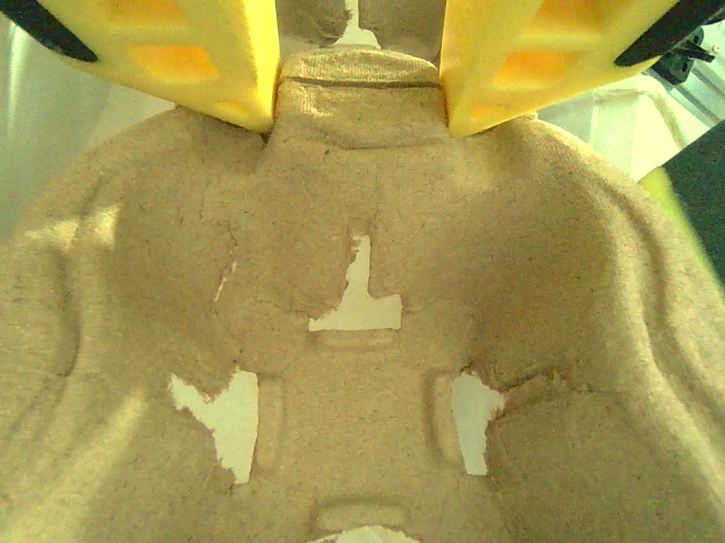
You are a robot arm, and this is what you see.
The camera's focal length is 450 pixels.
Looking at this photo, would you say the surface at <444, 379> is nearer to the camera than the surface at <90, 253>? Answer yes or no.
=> no
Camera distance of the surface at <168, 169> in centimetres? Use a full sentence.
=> The photo places the surface at <168, 169> at a depth of 7.8 centimetres.
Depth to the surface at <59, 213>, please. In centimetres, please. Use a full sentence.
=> In this image, the depth of the surface at <59, 213> is roughly 7.0 centimetres.
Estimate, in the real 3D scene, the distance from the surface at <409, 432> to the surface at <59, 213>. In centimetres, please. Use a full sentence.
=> The distance separating the surface at <409, 432> and the surface at <59, 213> is roughly 8.5 centimetres.
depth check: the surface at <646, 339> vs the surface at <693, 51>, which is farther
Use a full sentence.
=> From the camera's viewpoint, the farther of the surface at <646, 339> and the surface at <693, 51> is the surface at <693, 51>.
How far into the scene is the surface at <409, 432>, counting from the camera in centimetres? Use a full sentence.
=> In this image, the depth of the surface at <409, 432> is roughly 10.7 centimetres.
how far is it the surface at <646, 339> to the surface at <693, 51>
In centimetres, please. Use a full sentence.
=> distance from the surface at <646, 339> to the surface at <693, 51> is roughly 58.8 centimetres
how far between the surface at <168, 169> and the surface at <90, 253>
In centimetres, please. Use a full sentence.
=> Taking depth into account, the surface at <168, 169> and the surface at <90, 253> are 2.0 centimetres apart.
